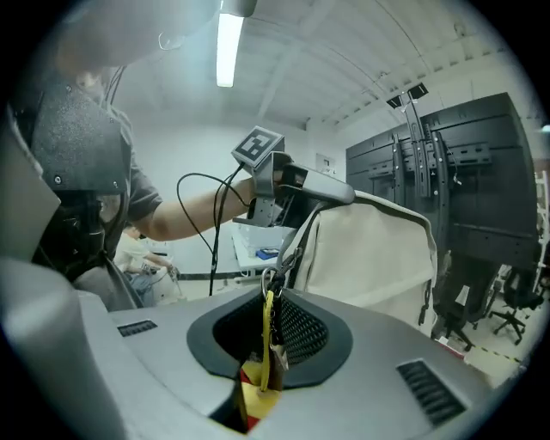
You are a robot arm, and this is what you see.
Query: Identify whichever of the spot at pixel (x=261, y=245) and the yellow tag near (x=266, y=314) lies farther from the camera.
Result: the spot at pixel (x=261, y=245)
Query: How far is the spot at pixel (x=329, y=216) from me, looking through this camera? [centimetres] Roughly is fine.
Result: 16 cm
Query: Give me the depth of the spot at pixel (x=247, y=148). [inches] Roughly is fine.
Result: 7 in
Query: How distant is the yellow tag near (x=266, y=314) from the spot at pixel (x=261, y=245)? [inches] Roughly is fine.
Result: 40 in
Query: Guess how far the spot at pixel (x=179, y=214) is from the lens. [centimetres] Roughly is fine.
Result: 21 cm
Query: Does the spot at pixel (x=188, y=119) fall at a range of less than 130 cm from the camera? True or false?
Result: false
